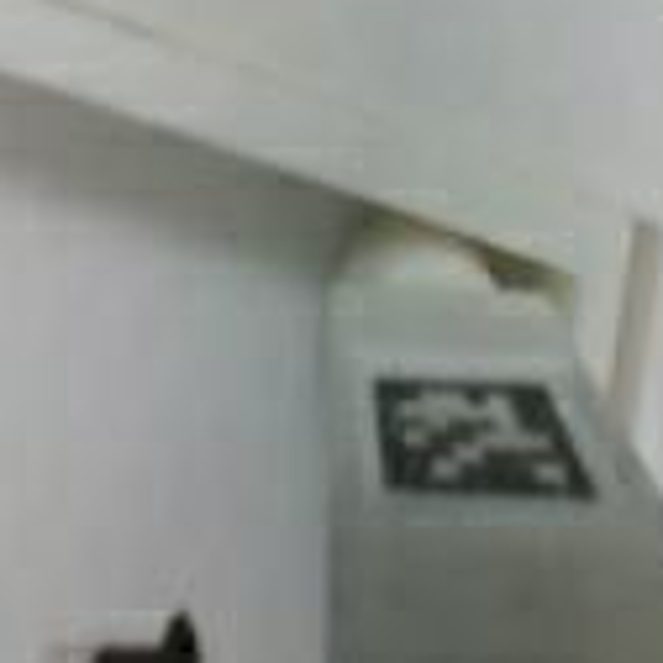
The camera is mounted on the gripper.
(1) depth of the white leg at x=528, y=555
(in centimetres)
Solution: 7.4
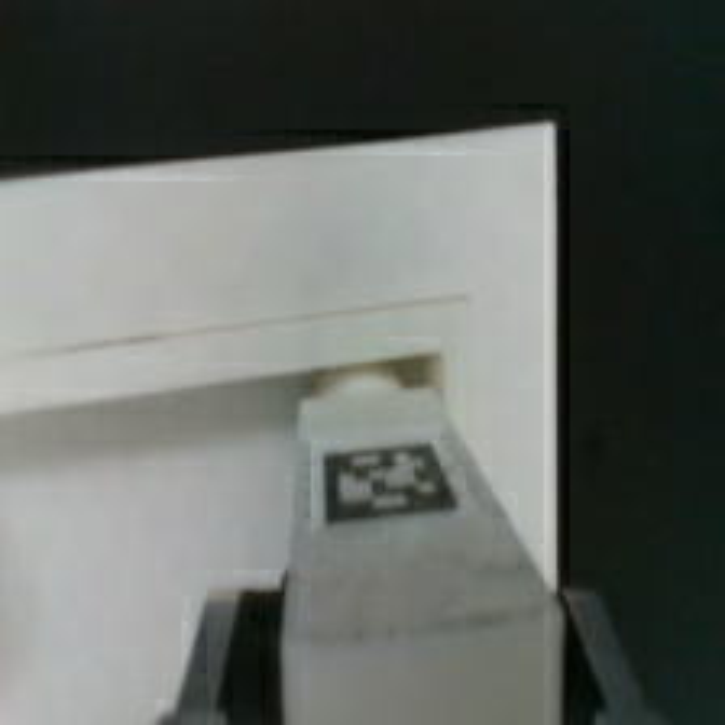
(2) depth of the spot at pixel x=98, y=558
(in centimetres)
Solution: 14.3
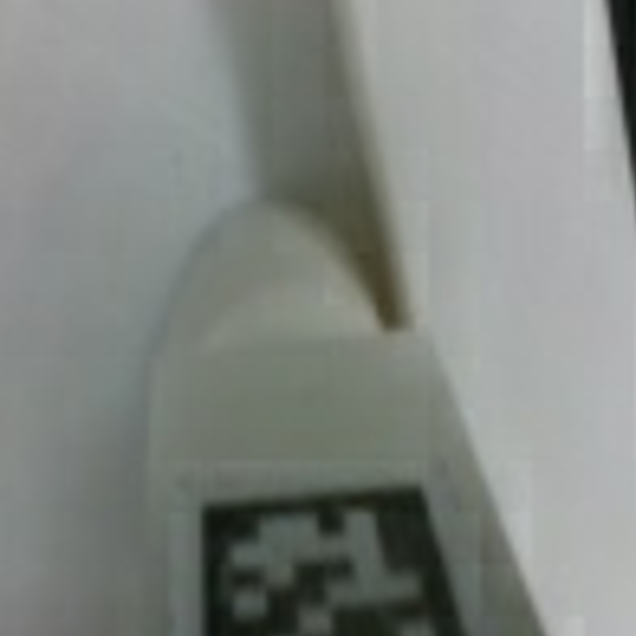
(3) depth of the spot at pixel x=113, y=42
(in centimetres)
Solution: 14.0
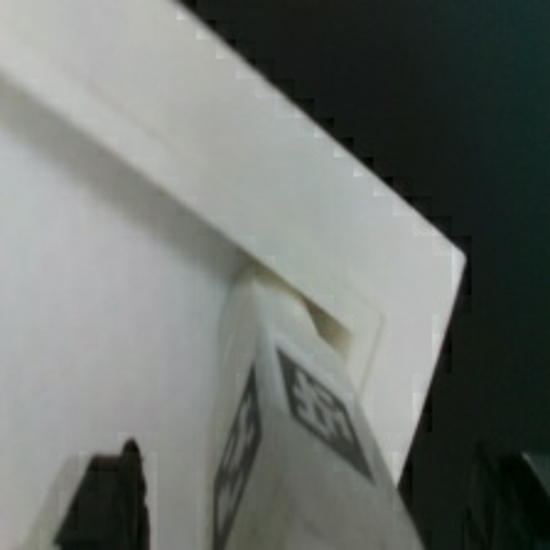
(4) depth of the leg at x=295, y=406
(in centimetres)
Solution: 8.0
